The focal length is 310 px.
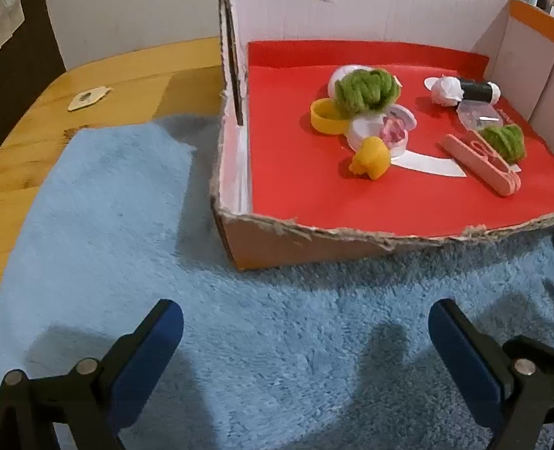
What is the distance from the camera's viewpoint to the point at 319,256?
121 mm

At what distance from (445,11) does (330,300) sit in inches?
10.97

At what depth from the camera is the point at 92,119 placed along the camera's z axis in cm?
24.3

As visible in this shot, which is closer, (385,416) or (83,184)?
(385,416)

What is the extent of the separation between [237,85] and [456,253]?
6.52 inches

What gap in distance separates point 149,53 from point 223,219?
1.151 ft

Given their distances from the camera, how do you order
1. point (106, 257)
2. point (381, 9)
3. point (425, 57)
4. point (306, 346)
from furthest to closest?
1. point (425, 57)
2. point (381, 9)
3. point (106, 257)
4. point (306, 346)

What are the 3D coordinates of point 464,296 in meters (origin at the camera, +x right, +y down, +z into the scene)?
(0.091, 0.036, 0.127)

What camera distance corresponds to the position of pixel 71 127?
9.48 inches

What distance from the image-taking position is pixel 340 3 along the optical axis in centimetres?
20.7

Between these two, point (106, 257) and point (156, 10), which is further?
point (156, 10)

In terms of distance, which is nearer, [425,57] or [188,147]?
[188,147]

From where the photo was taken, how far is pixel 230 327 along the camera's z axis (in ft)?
0.417

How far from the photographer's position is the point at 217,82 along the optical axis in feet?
0.853

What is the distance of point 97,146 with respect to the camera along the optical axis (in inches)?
8.23

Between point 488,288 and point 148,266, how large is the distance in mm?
174

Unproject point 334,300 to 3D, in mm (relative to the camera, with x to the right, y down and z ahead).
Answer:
(25, 34, 132)

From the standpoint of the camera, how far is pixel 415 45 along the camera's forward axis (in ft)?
0.776

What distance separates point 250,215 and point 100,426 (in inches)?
3.08

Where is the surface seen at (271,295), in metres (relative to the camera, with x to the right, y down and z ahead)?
(-0.003, 0.031, 0.135)

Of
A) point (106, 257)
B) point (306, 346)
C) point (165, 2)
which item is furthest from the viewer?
point (165, 2)

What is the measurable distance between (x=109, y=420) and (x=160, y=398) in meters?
0.059

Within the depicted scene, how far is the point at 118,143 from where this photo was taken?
0.679 ft
